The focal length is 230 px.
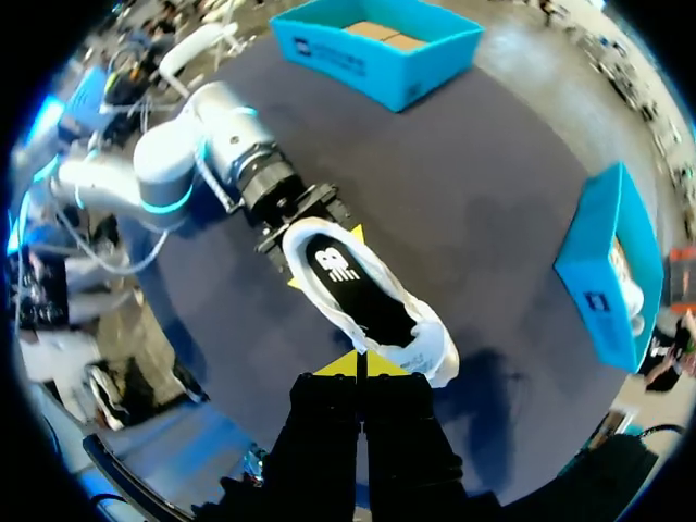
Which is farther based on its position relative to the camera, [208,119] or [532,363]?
[532,363]

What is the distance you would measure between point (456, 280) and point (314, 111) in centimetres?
39.4

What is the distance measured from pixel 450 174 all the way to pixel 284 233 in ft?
0.912

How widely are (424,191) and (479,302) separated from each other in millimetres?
195

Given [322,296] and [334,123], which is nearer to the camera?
[322,296]

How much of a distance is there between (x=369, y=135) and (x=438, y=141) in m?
0.123

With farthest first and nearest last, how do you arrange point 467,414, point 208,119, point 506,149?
1. point 506,149
2. point 467,414
3. point 208,119

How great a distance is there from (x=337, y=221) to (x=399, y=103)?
0.829ft

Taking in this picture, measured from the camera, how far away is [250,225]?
0.341m

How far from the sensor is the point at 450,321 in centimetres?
32.4

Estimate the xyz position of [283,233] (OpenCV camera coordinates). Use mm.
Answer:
(-105, -45, 285)

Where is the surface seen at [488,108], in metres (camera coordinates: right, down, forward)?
(0.272, -0.346, 0.351)

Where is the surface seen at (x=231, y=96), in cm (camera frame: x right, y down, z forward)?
(-20.1, -26.0, 23.0)

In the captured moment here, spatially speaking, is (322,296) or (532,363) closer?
(322,296)

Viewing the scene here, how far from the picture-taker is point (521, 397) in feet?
1.015

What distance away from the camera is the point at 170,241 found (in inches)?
13.51

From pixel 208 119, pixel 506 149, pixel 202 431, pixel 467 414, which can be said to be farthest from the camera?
pixel 202 431

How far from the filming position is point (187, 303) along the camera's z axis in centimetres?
33.3

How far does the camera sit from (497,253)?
12.97 inches

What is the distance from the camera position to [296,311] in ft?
1.083

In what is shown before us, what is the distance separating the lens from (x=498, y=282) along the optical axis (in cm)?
32.6

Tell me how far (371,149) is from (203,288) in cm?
37.9

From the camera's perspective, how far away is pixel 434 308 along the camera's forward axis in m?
0.327
